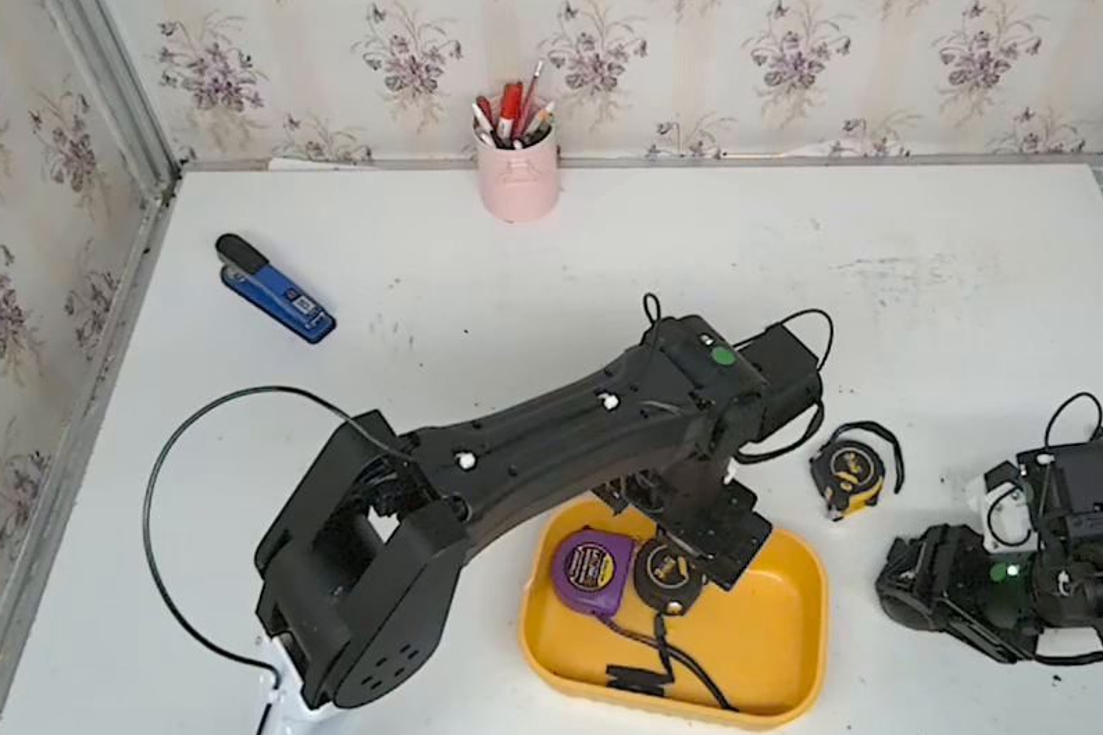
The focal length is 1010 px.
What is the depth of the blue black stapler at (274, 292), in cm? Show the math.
True size ~ 16.4 cm
Opposite edges: (214, 247), (333, 337)
Size in pixels = sqrt((333 - 214)**2 + (337 - 247)**2) = 149 px
Depth = focal length * true size / size in pixels = 1010 * 16.4 / 149 = 111.2 cm
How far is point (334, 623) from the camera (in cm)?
50.3
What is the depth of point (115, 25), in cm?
109.9
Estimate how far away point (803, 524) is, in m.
0.936
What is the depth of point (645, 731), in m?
0.819
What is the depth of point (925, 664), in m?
0.855
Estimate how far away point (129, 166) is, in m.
1.210
